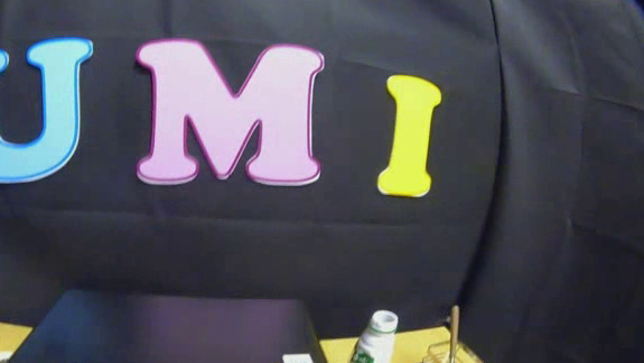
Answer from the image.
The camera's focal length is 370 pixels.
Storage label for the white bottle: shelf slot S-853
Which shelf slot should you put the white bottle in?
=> The white bottle should go in shelf slot S-853.
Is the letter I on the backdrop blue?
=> No, the letter I is yellow.
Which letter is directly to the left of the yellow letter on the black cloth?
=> The pink letter M is directly to the left of the yellow letter.
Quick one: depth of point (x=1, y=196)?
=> approximately 53.5 cm
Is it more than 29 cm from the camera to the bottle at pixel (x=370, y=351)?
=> yes
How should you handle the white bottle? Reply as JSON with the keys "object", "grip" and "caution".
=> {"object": "white bottle", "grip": "close gently around the sides of the body", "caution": "keep it upright and avoid squeezing hard, in case it is open or has liquid inside"}
